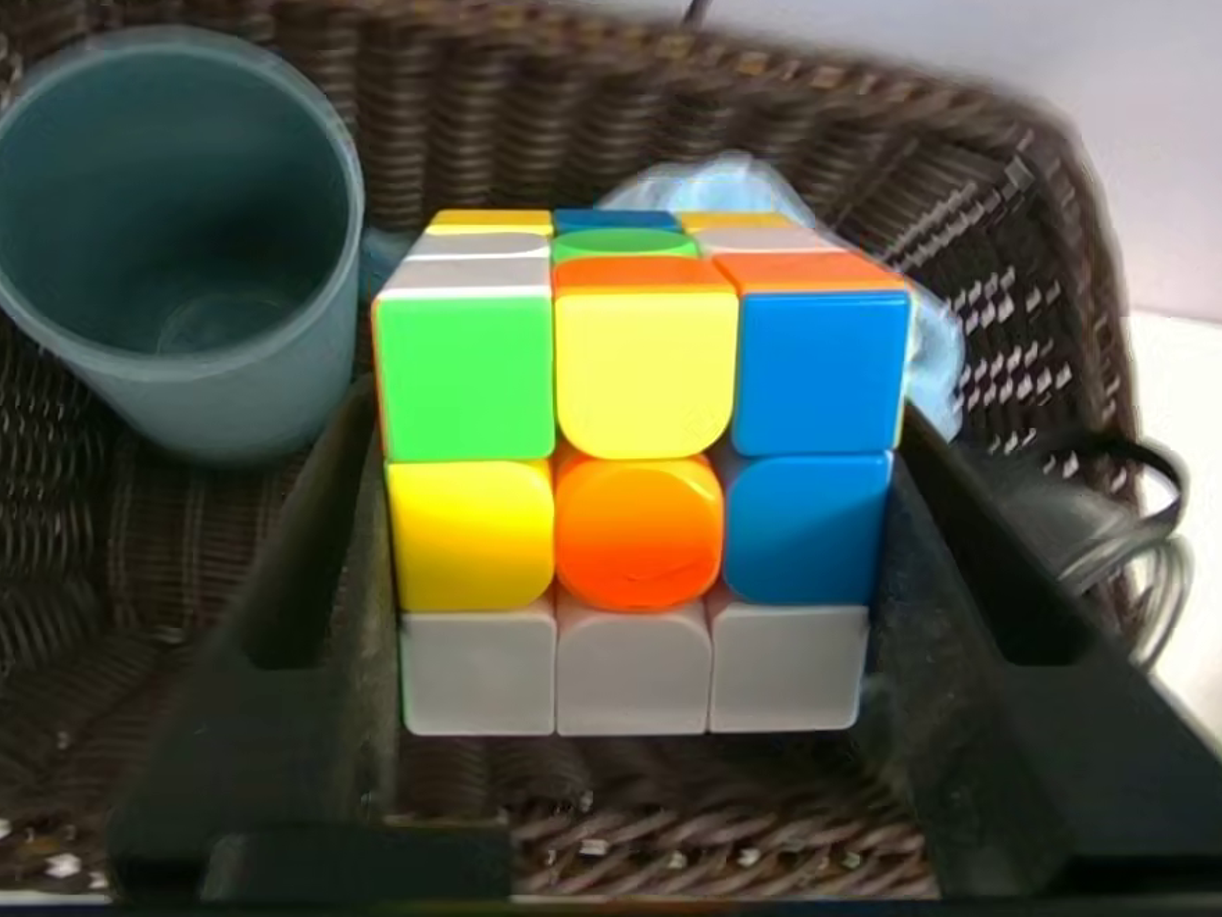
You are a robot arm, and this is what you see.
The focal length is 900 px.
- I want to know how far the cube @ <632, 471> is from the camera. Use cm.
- The cube @ <632, 471> sits about 9.3 cm away.
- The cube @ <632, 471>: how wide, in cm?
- About 1.8 cm, judging by the image.
